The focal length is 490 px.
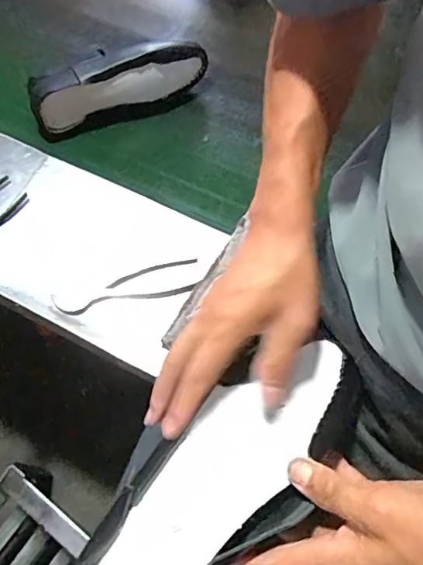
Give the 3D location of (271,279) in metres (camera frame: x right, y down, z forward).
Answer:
(0.041, -0.004, 0.355)

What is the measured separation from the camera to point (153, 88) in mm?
772

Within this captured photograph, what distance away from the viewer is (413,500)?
0.325m

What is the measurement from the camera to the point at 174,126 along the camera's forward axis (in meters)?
0.810

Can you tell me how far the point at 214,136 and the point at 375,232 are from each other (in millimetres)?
488

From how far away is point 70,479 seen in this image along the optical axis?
1181 millimetres

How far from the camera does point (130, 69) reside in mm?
732

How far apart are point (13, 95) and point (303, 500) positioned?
826 mm

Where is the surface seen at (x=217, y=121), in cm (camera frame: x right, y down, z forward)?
(0.5, -27.4, 81.0)

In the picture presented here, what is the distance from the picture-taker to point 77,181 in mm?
720

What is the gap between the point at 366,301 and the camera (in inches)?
14.76

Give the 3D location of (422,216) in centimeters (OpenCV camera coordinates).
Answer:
(12.9, -4.2, 31.1)

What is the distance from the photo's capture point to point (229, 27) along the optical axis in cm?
90.2

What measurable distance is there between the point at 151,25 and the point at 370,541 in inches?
35.01

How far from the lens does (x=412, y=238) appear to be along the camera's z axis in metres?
0.321

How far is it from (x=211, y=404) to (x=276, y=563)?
11.3 centimetres
